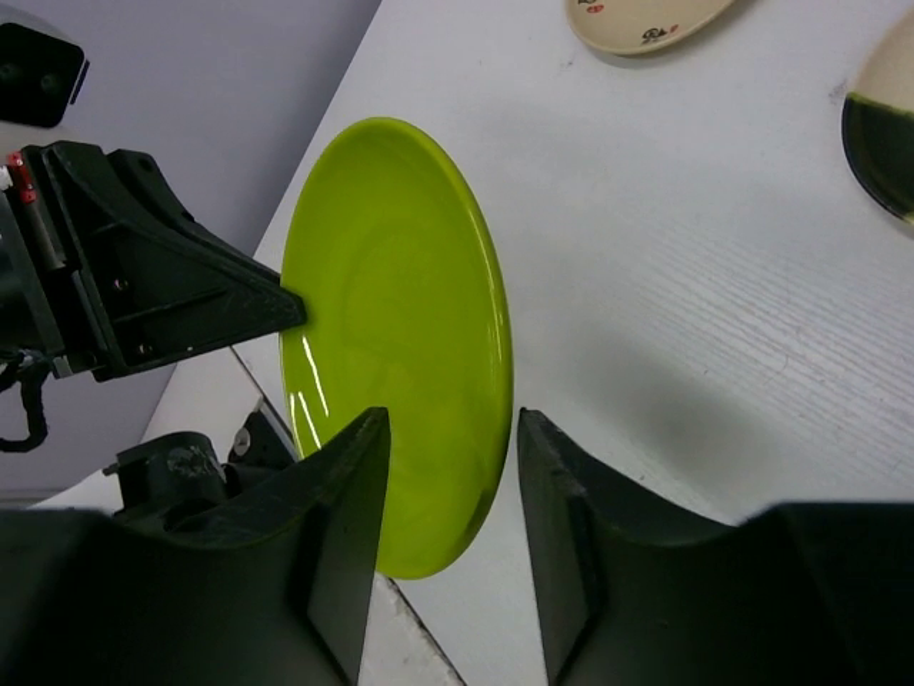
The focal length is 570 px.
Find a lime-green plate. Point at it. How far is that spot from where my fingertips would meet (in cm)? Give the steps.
Where the fingertips would meet: at (452, 419), depth ≈ 14.9 cm
Lime-green plate: at (392, 263), depth ≈ 19.7 cm
Forward = object depth - fingertip depth = 19.7 - 14.9 = 4.8 cm
Right of the fingertips ≈ -2.1 cm
Down from the fingertips ≈ -4.8 cm
Total distance = √(forward² + right² + down²) = √(4.8² + (-2.1)² + (-4.8)²) = 7.1 cm
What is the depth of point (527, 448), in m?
0.122
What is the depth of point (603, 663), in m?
0.069
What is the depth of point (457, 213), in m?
0.149
